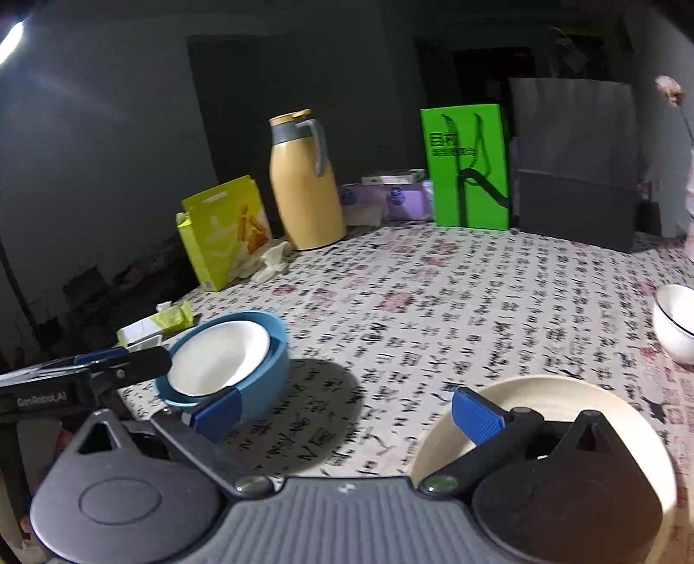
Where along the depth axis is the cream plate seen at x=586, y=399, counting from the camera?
0.21 m or so.
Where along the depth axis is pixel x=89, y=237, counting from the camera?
1.80 m or so.
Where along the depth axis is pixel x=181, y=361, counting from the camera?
0.32 m or so.
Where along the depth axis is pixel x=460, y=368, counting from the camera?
0.32 m or so.
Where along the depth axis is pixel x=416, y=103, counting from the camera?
2.75 m or so.
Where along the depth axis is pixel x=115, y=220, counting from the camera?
1.96 m or so.
